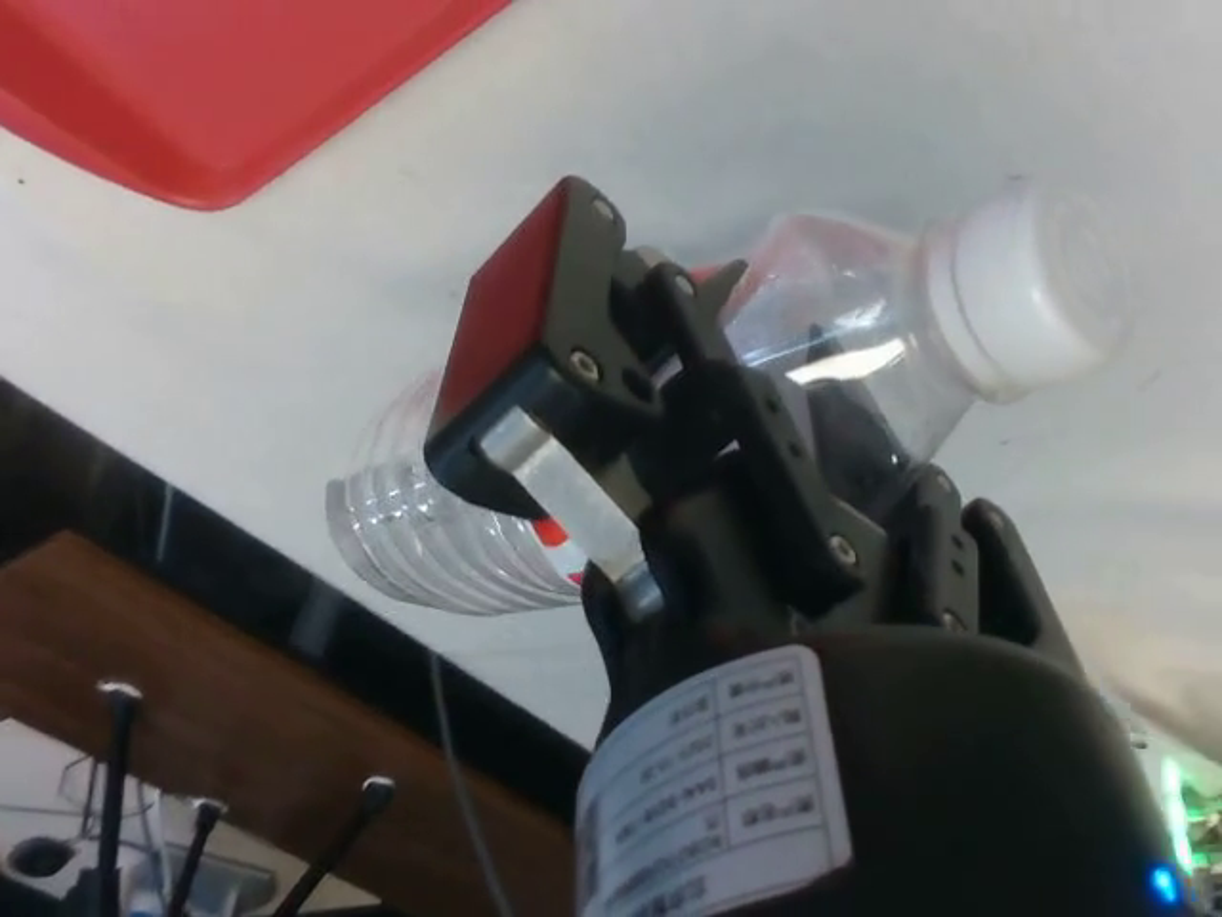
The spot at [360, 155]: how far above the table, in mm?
0 mm
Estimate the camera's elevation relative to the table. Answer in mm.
381 mm
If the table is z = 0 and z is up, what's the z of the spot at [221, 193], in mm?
15 mm
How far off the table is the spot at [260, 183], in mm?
16 mm
